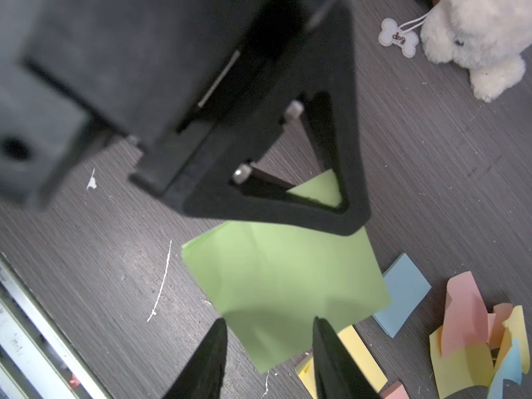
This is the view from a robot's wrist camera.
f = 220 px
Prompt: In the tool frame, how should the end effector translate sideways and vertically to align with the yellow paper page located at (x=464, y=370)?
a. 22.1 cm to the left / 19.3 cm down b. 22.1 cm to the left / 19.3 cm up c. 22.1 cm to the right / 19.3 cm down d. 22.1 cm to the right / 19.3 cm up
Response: c

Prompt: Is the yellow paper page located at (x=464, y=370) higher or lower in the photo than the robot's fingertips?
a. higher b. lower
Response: b

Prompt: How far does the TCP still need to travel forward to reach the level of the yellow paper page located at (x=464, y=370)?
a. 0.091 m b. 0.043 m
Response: a

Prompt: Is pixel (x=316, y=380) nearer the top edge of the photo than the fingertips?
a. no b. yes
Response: a

